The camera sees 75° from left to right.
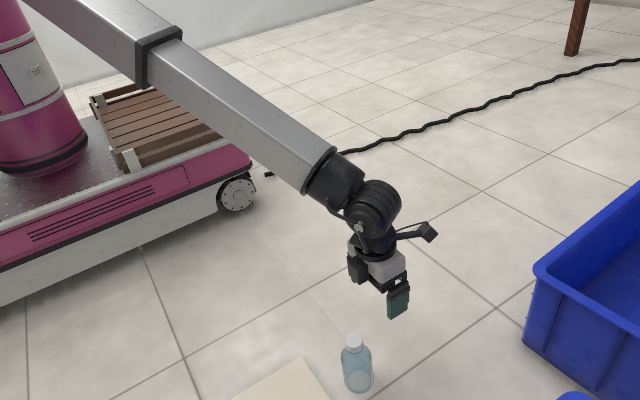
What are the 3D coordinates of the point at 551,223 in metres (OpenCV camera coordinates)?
(0.593, 0.060, 1.076)

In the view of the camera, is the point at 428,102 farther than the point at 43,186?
Yes

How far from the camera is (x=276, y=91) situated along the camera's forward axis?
204.3 centimetres

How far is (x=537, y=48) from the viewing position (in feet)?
6.76

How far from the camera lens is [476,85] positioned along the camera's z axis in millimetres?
1806

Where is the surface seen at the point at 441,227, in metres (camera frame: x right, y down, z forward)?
(0.323, 0.073, 1.116)

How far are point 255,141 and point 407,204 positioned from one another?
68.1cm

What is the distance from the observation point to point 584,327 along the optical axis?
674mm

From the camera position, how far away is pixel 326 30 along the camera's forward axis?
2.81 m

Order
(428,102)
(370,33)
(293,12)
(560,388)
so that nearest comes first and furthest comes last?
(560,388) → (428,102) → (370,33) → (293,12)

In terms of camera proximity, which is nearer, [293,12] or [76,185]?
[76,185]

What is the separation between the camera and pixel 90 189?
101.5 cm

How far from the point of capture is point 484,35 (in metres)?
2.32

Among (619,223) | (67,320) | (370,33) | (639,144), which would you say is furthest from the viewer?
(370,33)

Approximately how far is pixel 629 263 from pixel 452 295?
397 millimetres

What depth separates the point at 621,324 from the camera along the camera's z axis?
1.993 feet

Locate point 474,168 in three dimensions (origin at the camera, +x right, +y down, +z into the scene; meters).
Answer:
(0.483, -0.099, 1.314)

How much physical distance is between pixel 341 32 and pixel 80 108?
1608mm

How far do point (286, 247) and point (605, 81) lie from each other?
4.851 ft

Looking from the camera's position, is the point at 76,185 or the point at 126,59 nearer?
the point at 126,59

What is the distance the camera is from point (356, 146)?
59.73 inches

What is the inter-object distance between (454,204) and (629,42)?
1532 mm

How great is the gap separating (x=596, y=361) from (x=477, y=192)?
23.76 inches
